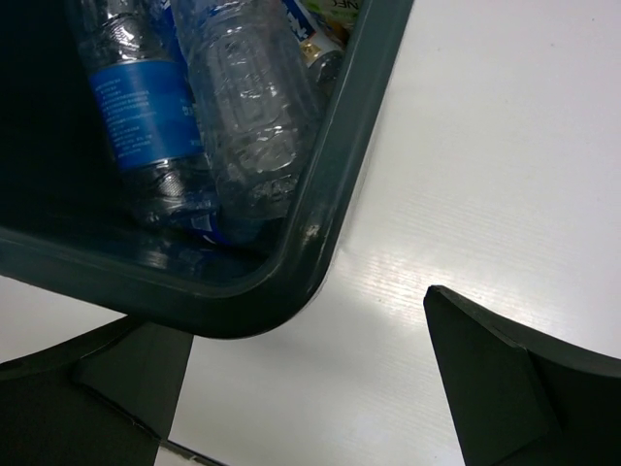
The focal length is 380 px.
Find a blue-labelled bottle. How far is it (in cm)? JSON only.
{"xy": [139, 84], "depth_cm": 25.1}
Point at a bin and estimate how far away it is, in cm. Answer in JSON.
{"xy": [246, 290], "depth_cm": 8.3}
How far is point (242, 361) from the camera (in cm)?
41.6
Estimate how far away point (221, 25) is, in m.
0.266
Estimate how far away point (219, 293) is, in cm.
8.4
